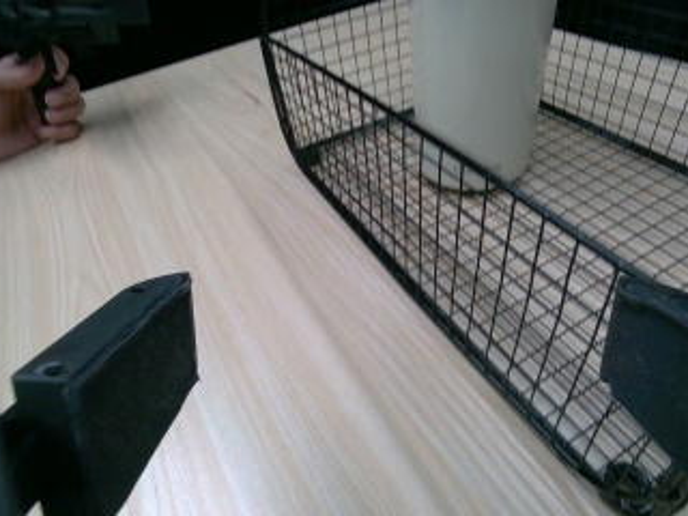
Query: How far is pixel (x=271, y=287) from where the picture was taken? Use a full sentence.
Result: In camera coordinates, pixel (x=271, y=287) has a depth of 28.1cm.
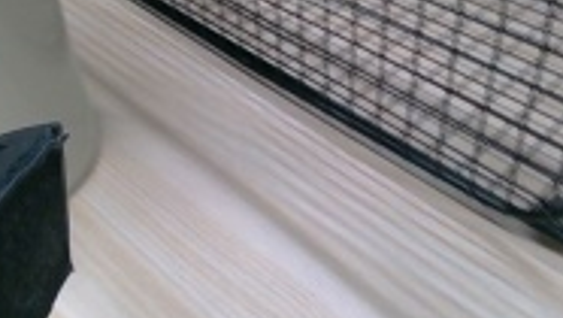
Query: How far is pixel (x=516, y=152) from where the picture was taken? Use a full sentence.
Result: In camera coordinates, pixel (x=516, y=152) has a depth of 23.4cm.
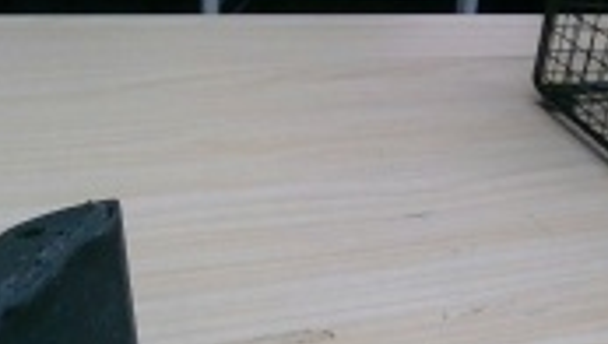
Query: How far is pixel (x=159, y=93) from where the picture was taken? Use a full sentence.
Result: In camera coordinates, pixel (x=159, y=93) has a depth of 40.9cm.
